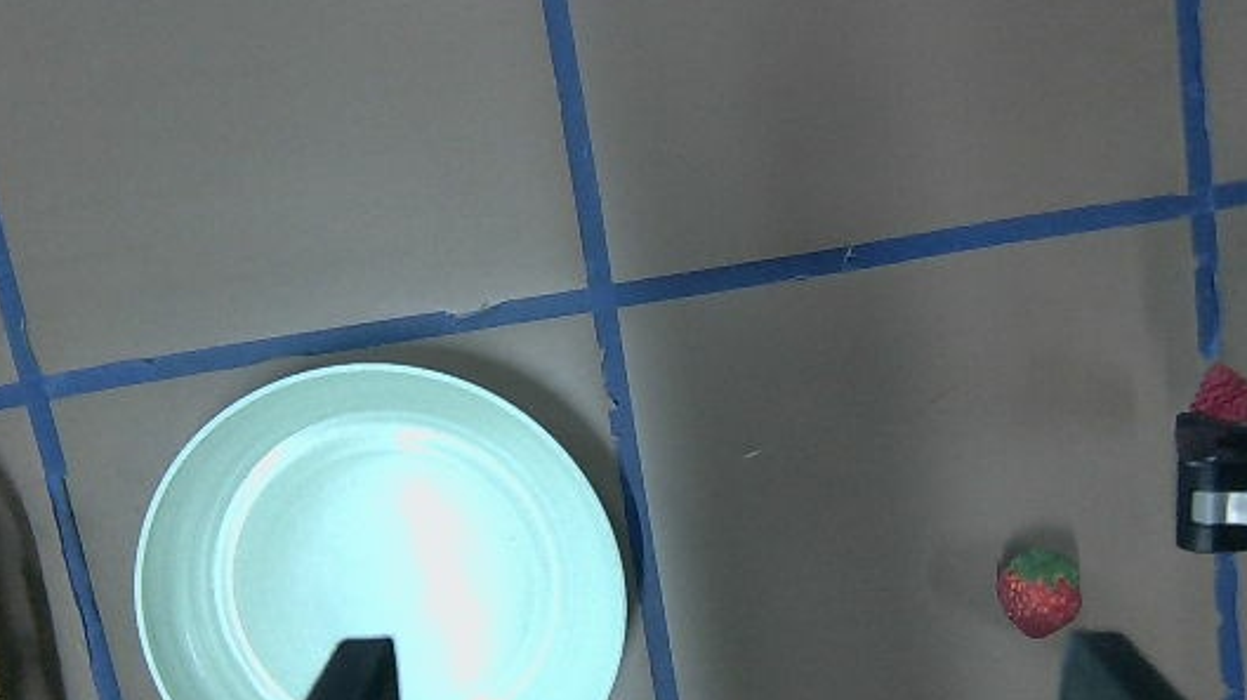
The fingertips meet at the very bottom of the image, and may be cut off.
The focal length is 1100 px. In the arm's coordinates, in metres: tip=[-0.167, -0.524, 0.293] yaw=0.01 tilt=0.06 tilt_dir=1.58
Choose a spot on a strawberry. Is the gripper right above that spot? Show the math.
Strawberry: pixel (1036, 580)
Spot straight below the gripper: (693, 389)
Error right in the image ~ 0.135 m
Error up in the image ~ -0.075 m
Image right, in the arm's axes = (cos(yaw), sin(yaw)) = (cos(0.01), sin(0.01)) = (1.000, 0.010)
Image up, in the arm's axes = (-sin(yaw), cos(yaw)) = (-0.010, 1.000)
Move = error right * image right + error up * image up = 0.135 * (1.000, 0.010) + (-0.075) * (-0.010, 1.000) = (0.136, -0.074) m
Target = tip + move = (-0.167, -0.524) + (0.136, -0.074) = (-0.031, -0.598) m
Length of the move = sqrt(0.136**2 + (-0.074)**2) = 0.155 m
Lined up (within 0.02 m)? 0.155 >= 0.02, so no
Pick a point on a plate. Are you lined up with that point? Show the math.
Plate: pixel (364, 498)
Spot straight below the gripper: (693, 389)
Error right in the image ~ -0.135 m
Error up in the image ~ -0.044 m
Image right, in the arm's axes = (cos(yaw), sin(yaw)) = (cos(0.01), sin(0.01)) = (1.000, 0.010)
Image up, in the arm's axes = (-sin(yaw), cos(yaw)) = (-0.010, 1.000)
Move = error right * image right + error up * image up = -0.135 * (1.000, 0.010) + (-0.044) * (-0.010, 1.000) = (-0.135, -0.045) m
Target = tip + move = (-0.167, -0.524) + (-0.135, -0.045) = (-0.302, -0.569) m
Length of the move = sqrt((-0.135)**2 + (-0.045)**2) = 0.142 m
Lined up (within 0.02 m)? 0.142 >= 0.02, so no
